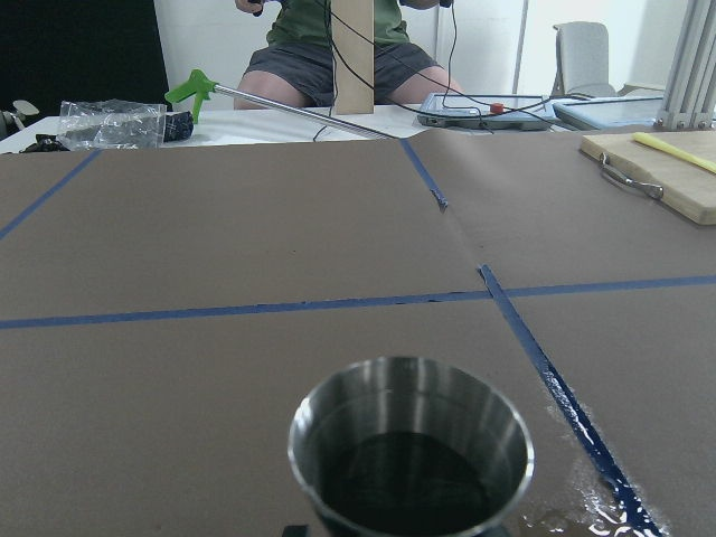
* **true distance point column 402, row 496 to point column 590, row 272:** 290mm
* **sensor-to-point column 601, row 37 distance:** 2162mm
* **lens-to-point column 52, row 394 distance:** 285mm
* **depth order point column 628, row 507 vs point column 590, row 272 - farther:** point column 590, row 272
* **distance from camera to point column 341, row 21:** 1175mm
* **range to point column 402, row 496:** 159mm
